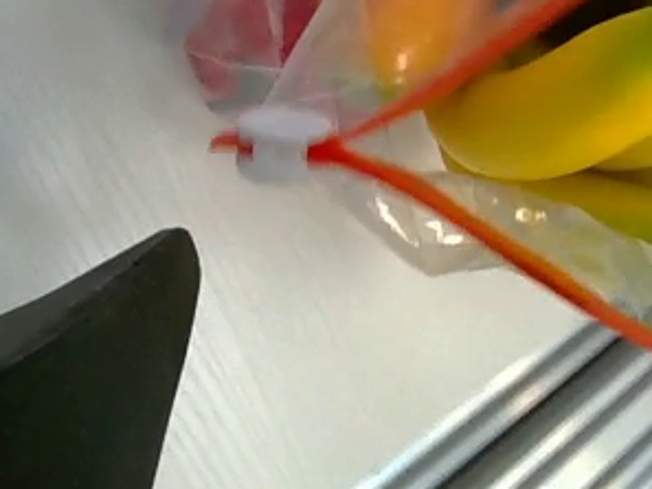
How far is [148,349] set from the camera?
0.131 m

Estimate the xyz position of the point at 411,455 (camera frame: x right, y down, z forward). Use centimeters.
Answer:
(4.1, 9.8, 41.1)

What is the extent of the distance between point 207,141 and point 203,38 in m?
0.042

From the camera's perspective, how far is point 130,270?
126mm

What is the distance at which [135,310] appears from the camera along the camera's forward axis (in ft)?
0.410

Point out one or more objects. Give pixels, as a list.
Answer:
- small white slider [279, 143]

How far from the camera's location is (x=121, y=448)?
0.401ft

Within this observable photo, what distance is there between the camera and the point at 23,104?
333 mm

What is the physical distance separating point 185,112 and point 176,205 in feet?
0.124

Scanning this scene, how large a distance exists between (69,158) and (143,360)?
9.00 inches

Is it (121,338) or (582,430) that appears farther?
(582,430)

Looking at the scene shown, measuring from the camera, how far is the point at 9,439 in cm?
9.3

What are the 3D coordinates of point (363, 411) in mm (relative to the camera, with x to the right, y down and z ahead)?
(18, 74, 399)

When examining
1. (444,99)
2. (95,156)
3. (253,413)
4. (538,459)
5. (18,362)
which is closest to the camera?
(18,362)

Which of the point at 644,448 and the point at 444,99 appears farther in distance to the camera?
the point at 644,448

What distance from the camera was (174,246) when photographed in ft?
0.469

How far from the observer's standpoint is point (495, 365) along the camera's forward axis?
432mm

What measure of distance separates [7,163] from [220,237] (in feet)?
0.281
